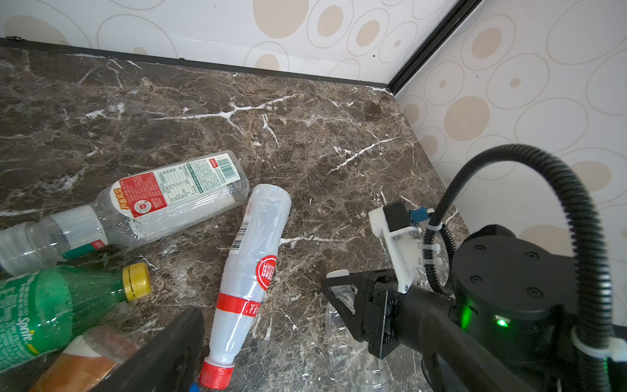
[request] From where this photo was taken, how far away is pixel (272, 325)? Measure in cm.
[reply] 27.3 cm, roughly.
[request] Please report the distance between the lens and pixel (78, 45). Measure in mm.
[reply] About 322 mm from the camera.
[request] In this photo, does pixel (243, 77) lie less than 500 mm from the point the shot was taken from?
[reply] yes
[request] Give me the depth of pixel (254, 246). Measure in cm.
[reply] Somewhere near 25.0 cm.
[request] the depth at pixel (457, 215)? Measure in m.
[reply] Looks like 0.544 m.
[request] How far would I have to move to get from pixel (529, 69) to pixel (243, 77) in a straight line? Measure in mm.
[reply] roughly 595 mm
